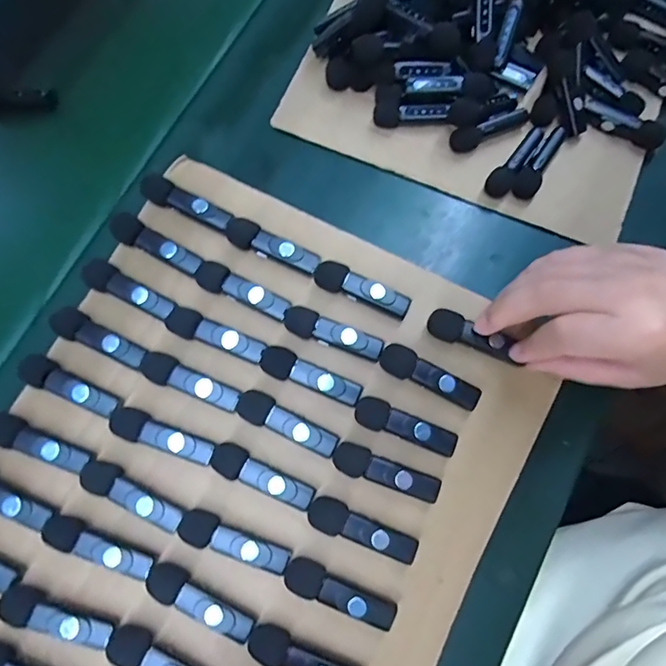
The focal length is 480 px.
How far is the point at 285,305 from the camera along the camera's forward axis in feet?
1.020

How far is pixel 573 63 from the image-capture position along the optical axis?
1.233 feet

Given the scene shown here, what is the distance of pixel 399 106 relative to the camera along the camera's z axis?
0.388 meters

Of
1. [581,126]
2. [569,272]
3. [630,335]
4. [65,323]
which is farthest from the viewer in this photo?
[581,126]

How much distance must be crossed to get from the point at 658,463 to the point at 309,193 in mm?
983

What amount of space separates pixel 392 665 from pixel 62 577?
0.199 meters

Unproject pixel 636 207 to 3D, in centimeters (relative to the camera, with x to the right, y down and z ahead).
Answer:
(23.8, -9.8, 37.8)

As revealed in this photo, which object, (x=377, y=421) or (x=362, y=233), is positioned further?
(x=362, y=233)

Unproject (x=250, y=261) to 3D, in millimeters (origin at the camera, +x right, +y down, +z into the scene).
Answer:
(-56, -48, 326)

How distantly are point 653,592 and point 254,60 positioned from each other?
0.502 metres

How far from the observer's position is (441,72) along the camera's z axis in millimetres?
384

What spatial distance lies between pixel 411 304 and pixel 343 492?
0.126 meters

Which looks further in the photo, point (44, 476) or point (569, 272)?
point (44, 476)

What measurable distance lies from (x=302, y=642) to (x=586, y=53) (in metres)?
0.470

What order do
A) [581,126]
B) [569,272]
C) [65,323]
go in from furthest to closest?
[581,126], [65,323], [569,272]

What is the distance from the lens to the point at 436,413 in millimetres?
306

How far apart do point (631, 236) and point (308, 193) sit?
25.3cm

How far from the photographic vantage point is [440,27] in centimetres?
36.5

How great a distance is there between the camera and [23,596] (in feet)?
0.902

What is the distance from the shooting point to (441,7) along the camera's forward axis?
388mm

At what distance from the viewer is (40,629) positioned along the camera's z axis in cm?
26.4

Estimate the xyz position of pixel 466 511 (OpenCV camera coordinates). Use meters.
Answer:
(0.082, 0.110, 0.298)
